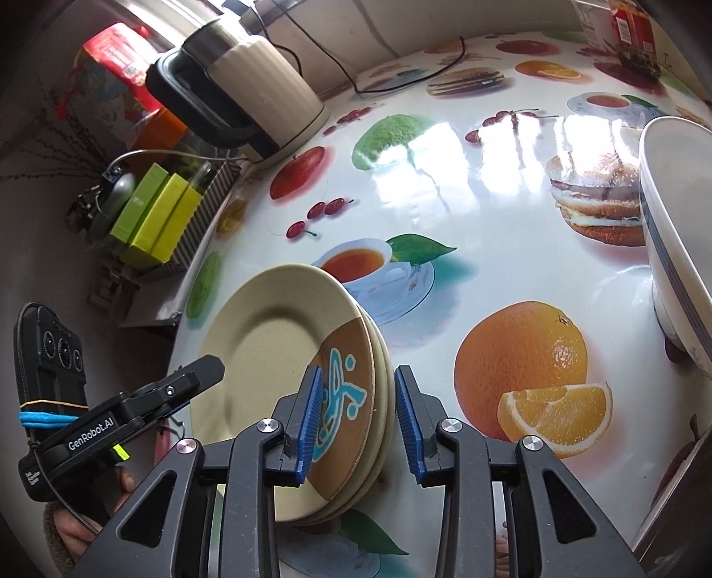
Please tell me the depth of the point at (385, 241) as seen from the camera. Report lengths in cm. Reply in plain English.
It's roughly 17.4 cm from the lens.
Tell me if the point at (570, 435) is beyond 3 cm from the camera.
Yes
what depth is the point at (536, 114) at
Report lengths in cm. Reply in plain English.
14.7 cm from the camera.
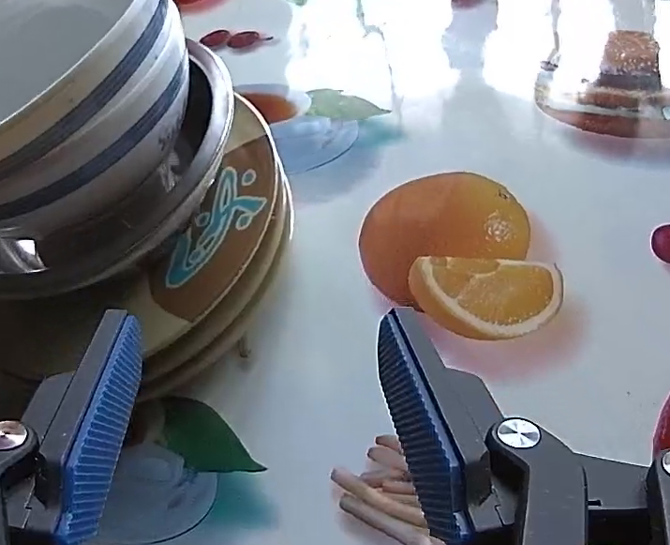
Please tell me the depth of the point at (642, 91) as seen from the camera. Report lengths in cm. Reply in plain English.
It's roughly 23.6 cm from the lens.
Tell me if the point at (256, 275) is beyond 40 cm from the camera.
No
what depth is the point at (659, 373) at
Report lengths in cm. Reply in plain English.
16.9 cm from the camera.
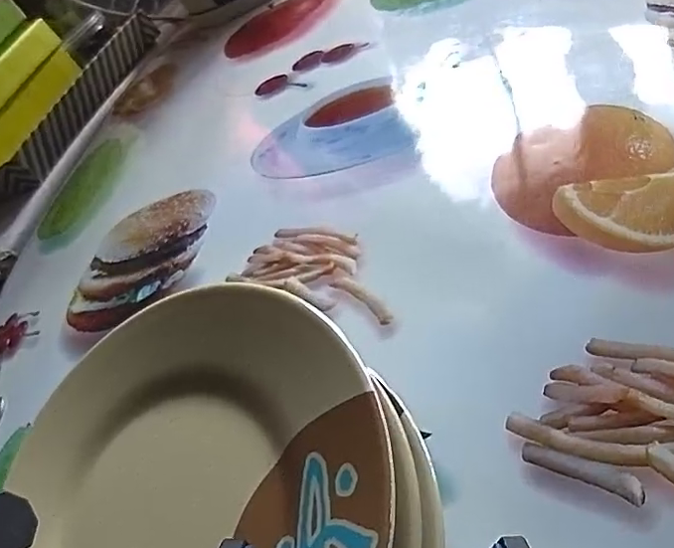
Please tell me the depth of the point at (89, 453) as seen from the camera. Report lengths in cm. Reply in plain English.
It's roughly 18.3 cm from the lens.
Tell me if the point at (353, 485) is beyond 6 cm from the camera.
Yes
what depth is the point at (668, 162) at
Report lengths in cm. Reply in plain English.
17.6 cm from the camera.
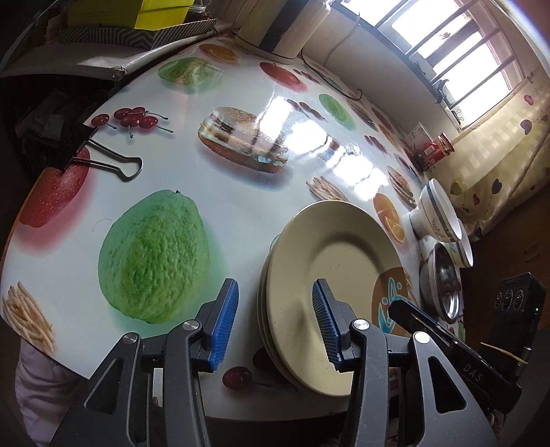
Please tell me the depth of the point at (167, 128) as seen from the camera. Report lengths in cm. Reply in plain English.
It's roughly 15.6 cm from the lens.
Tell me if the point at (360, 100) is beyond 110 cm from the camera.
No
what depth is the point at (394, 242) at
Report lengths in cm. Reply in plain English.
25.1 cm from the camera.
